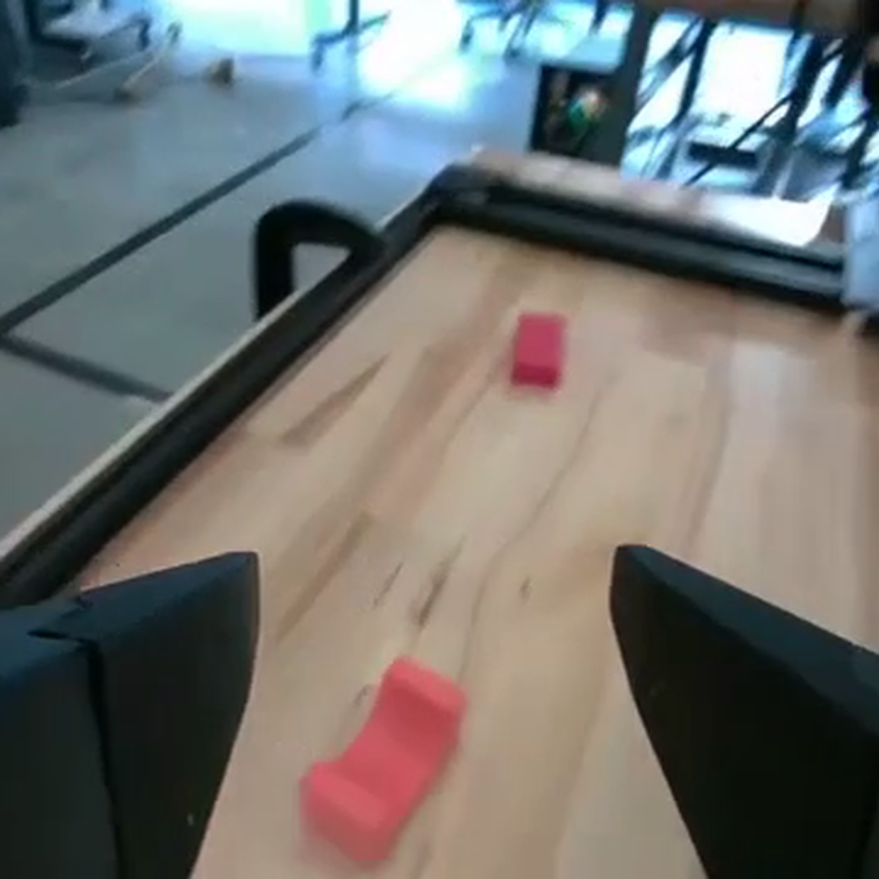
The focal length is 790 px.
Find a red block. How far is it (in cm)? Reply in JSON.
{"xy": [391, 748], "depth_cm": 28.1}
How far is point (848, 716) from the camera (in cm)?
6.2
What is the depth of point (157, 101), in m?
3.413
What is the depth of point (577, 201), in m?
0.641
